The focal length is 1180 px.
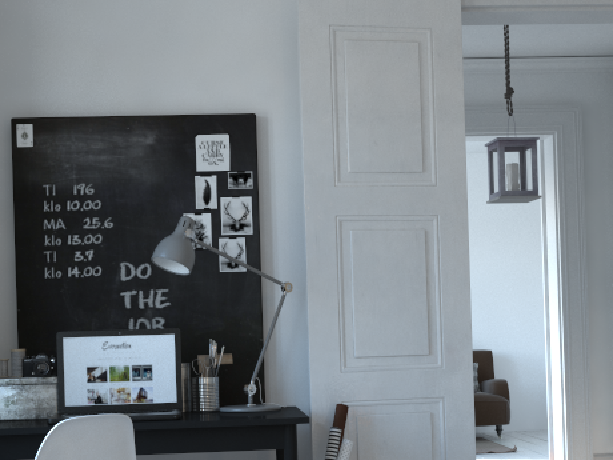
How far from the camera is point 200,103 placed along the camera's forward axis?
15.6ft

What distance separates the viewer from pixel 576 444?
7.75m

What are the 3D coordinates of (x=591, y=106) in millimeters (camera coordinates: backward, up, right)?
(-8018, 822, 1901)

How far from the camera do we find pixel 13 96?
4686mm

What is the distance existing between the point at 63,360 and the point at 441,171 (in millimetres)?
1644

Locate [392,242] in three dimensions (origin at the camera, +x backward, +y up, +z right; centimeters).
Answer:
(-463, -5, 34)

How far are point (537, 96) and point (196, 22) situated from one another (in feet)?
12.4

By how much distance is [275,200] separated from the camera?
4.73 m

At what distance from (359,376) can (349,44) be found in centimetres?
129

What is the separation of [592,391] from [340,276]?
3.83m

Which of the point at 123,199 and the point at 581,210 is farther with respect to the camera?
the point at 581,210

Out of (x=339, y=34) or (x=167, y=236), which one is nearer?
(x=167, y=236)

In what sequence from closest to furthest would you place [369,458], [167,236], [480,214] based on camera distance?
[167,236] < [369,458] < [480,214]

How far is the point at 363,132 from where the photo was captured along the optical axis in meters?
4.64

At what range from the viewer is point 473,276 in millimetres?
11889

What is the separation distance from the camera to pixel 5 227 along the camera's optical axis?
463cm

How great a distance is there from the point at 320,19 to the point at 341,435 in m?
1.60

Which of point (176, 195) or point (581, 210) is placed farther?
point (581, 210)

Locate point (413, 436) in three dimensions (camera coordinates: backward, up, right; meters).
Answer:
(-4.57, -0.81, 0.42)

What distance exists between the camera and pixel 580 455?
774cm

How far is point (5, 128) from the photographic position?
4.67m

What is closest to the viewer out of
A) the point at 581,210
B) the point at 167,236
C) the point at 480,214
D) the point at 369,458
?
the point at 167,236

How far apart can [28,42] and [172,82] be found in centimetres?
58
